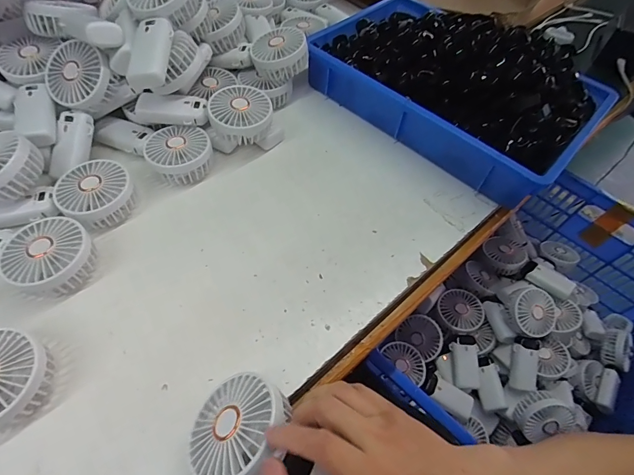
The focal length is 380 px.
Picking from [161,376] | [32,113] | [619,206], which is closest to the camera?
[161,376]

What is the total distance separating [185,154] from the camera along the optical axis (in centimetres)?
49.7

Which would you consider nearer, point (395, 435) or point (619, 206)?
point (395, 435)

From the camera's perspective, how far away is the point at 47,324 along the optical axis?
400mm

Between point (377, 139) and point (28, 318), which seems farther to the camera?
point (377, 139)

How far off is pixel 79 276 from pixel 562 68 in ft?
2.384

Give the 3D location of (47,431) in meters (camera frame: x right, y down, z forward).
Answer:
(-0.247, 0.177, 0.347)

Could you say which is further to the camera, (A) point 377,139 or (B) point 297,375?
(A) point 377,139

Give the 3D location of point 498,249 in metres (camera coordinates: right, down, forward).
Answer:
(0.392, 0.026, 0.819)

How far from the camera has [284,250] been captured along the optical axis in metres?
0.476

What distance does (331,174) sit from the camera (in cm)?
56.9

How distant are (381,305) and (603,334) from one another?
77.7cm

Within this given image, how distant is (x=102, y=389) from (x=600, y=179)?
2.209 metres

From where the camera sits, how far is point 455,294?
30.44 inches

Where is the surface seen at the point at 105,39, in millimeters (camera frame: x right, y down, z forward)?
(-256, -241, 449)

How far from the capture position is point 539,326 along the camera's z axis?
69.9cm

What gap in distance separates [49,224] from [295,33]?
43.2cm

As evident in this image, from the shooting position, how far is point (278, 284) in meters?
0.448

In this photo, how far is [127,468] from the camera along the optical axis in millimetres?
335

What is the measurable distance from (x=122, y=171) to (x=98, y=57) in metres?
0.154

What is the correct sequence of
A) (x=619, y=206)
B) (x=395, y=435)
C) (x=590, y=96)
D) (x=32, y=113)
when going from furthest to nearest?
(x=619, y=206)
(x=590, y=96)
(x=32, y=113)
(x=395, y=435)

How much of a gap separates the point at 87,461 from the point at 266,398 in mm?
178

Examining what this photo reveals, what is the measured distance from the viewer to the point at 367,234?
50.3 centimetres
